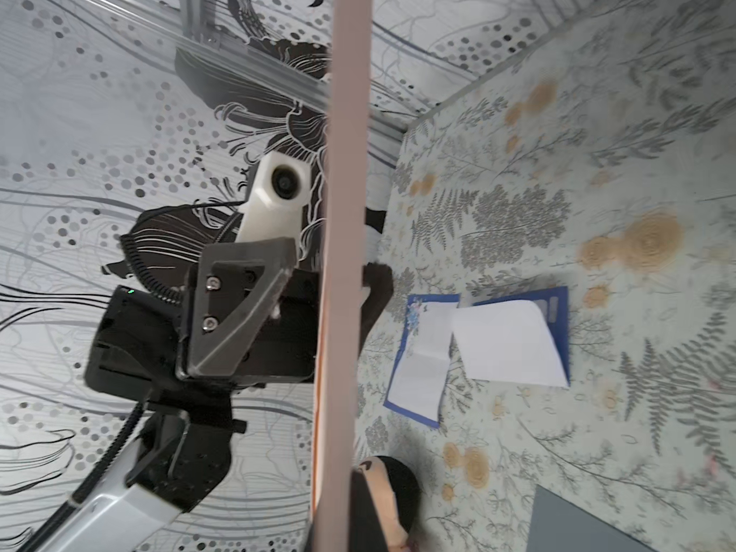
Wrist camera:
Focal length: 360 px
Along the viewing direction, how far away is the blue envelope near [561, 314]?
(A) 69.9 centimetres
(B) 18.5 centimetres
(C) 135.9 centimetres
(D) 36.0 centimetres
D
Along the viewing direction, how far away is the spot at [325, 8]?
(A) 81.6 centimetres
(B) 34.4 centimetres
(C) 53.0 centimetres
C
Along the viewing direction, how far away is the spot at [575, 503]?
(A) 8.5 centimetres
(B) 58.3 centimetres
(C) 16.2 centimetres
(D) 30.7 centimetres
D
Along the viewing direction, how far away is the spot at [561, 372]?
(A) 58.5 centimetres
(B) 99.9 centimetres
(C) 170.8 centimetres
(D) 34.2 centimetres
D
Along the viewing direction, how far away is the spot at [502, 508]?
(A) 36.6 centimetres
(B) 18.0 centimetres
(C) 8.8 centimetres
A
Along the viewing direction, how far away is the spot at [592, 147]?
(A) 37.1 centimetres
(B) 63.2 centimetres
A
